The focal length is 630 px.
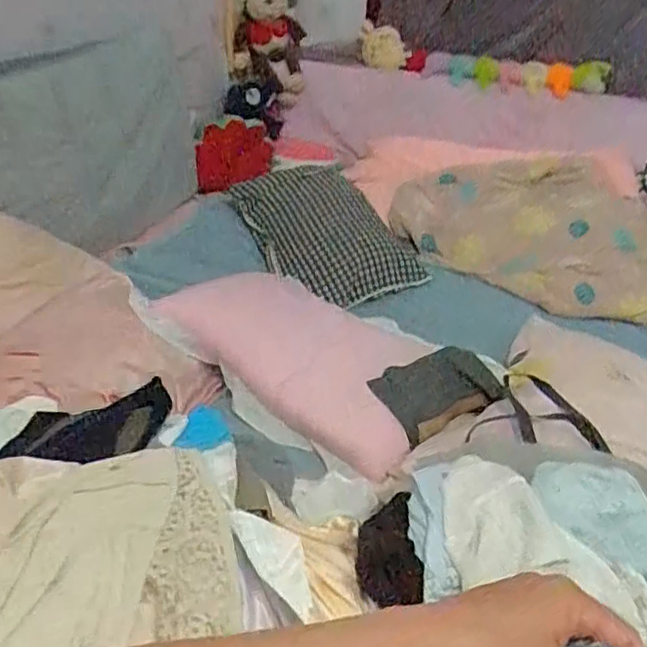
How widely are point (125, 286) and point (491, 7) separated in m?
1.57

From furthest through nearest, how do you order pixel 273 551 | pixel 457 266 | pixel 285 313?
pixel 457 266 > pixel 285 313 > pixel 273 551

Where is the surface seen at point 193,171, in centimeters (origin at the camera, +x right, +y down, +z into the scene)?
(-51.0, -59.4, 245.1)

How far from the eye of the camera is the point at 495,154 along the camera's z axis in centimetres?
196.9

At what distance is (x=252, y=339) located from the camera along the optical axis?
4.650ft

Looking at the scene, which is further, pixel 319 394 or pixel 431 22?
pixel 431 22

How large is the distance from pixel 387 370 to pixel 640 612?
662mm

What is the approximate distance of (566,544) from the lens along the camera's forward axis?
779 millimetres

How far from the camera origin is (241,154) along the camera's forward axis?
2404 millimetres

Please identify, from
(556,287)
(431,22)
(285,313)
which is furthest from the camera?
(431,22)

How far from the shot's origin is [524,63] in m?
2.18

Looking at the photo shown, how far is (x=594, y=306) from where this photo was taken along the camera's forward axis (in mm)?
1619

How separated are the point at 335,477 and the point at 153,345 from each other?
52.4 cm

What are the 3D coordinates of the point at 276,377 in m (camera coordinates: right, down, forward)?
(-0.101, 0.115, 1.327)

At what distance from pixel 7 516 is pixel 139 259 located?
1156 mm

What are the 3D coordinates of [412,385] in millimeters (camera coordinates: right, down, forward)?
(181, 126, 1271)

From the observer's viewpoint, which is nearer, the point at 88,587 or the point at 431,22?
the point at 88,587

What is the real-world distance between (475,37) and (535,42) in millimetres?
206

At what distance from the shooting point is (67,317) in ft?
4.22

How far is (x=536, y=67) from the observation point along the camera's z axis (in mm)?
2171

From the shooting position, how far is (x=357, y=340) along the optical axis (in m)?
1.43

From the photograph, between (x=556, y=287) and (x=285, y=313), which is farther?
(x=556, y=287)

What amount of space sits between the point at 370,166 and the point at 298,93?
0.48m
